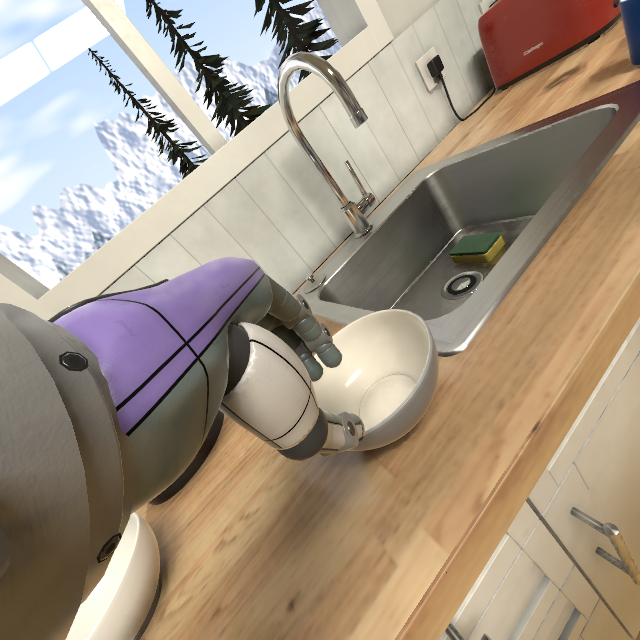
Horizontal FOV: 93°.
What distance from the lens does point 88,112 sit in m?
1.802

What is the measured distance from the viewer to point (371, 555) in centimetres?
22.3

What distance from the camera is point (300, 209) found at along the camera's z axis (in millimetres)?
757

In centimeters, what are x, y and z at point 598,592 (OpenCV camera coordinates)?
(40.8, 39.9, 43.8)

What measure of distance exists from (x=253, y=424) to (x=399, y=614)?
0.631 ft

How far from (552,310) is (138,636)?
1.691ft

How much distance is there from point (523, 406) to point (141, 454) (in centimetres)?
26.0

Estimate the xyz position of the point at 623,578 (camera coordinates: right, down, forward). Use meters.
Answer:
(0.479, 0.408, 0.473)

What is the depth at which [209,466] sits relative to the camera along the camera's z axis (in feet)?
1.479

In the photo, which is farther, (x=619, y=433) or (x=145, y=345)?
(x=619, y=433)

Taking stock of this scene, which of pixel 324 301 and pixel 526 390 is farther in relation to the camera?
pixel 324 301

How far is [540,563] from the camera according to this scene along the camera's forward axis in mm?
336

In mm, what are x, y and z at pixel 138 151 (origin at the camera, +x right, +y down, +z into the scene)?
(-1174, -1090, 1937)

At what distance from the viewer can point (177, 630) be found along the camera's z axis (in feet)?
0.932

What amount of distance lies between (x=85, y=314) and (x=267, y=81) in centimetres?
279.4

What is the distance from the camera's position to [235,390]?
0.087 metres

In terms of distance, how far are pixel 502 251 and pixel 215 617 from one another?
29.05 inches

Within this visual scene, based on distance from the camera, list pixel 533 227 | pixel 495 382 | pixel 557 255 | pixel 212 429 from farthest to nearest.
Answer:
1. pixel 212 429
2. pixel 533 227
3. pixel 557 255
4. pixel 495 382

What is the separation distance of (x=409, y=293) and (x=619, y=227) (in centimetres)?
47.1

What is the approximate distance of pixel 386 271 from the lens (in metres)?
0.740

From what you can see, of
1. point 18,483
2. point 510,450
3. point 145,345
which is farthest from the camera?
point 510,450

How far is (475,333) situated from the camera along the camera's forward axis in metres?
0.306

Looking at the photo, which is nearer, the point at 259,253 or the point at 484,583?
the point at 484,583
